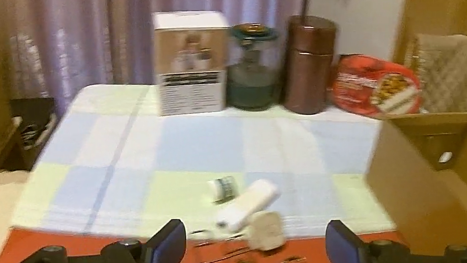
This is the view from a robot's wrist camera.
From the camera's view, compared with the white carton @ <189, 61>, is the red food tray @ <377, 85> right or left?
right
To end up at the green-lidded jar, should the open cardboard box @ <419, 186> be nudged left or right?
left
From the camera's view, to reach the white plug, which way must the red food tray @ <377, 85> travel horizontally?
left
